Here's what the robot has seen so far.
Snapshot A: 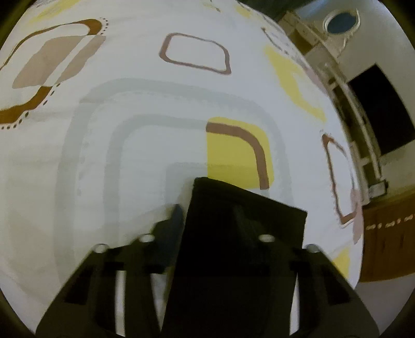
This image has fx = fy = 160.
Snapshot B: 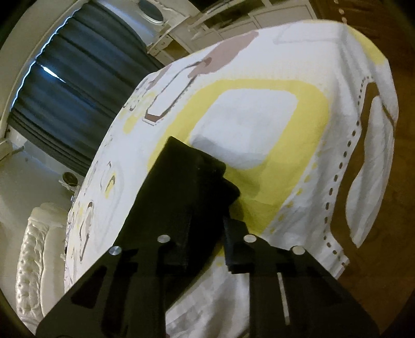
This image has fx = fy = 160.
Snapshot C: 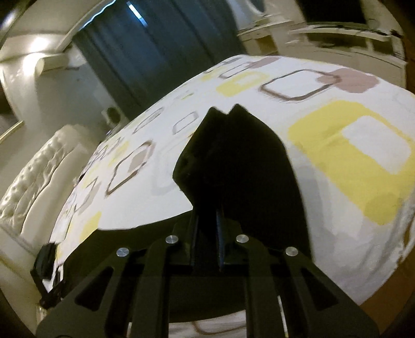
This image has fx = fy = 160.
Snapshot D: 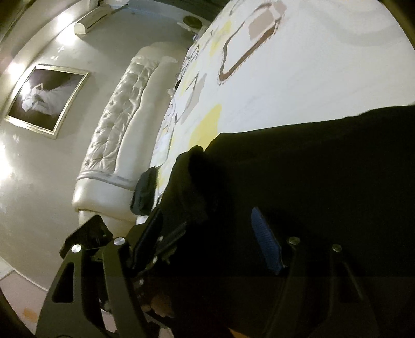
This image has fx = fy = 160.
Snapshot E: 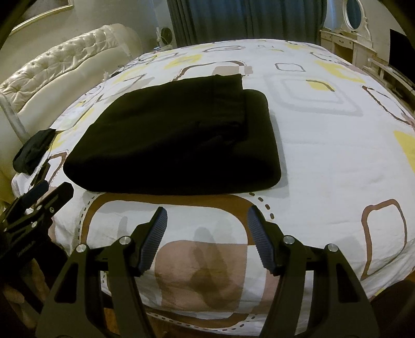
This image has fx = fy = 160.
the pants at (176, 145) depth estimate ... 156 millimeters
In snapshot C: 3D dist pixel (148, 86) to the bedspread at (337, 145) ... 3162 millimeters
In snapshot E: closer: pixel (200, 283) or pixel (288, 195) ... pixel (200, 283)
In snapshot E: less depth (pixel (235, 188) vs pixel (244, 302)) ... pixel (244, 302)
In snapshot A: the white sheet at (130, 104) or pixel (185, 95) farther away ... pixel (185, 95)
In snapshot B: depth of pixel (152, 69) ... 2561 millimeters
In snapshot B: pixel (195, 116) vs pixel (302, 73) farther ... pixel (195, 116)
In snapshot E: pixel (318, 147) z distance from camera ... 191 millimeters
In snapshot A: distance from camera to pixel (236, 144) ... 162 millimeters
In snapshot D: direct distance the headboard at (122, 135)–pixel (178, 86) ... 578 millimeters
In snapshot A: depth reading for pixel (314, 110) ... 321 millimeters
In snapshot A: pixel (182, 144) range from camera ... 136 millimeters
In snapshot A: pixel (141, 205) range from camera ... 107 millimeters
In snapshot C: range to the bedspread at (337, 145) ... 196 millimeters
